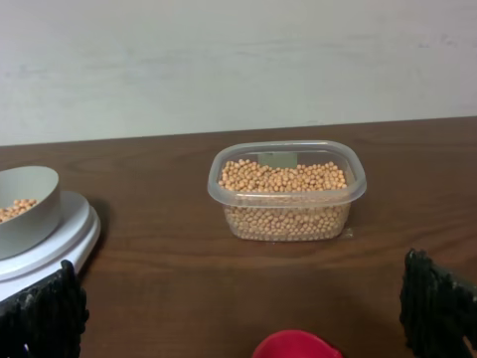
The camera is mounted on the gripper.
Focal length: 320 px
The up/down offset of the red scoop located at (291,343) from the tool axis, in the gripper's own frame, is 4.8 inches down.
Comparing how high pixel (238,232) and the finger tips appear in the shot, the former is higher.
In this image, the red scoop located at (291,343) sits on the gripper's right.
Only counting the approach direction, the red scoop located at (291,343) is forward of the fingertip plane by 3.1 inches.
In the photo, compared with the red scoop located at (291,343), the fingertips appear higher.
